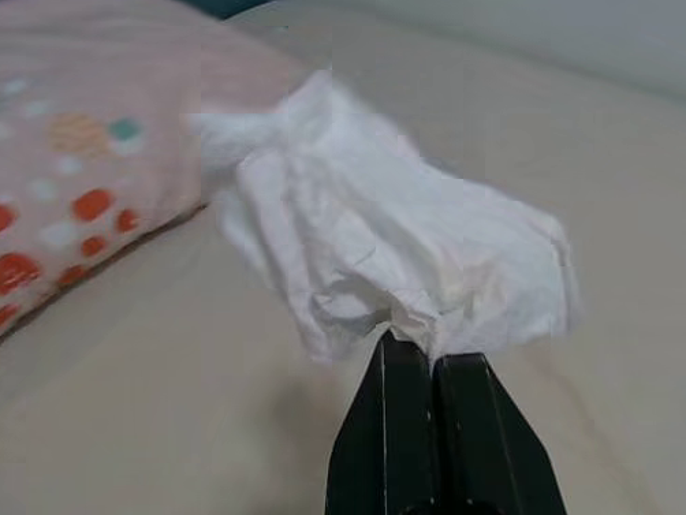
(1) Please report the distance between the lens and the crumpled white tissue at (390, 246).
[A] 219 mm [B] 880 mm [C] 439 mm [D] 109 mm
Solution: D
(2) the spot at pixel (129, 108) further from lens than the spot at pixel (518, 62)
[A] No [B] Yes
Solution: A
(3) At what distance from the camera does the spot at pixel (96, 142) appear?
[A] 544 mm [B] 124 mm [C] 259 mm
Solution: A
(4) Based on this photo, what's the distance between the spot at pixel (294, 114) and the crumpled white tissue at (390, 246)?
[A] 164 mm [B] 42 mm [C] 83 mm
Solution: B
(5) Tell me which of the spot at pixel (59, 107) and the spot at pixel (294, 114) is more distant from the lens.
[A] the spot at pixel (294, 114) [B] the spot at pixel (59, 107)
Solution: B
(6) Depth estimate for the spot at pixel (92, 258), please.
[A] 259 mm [B] 533 mm
Solution: B
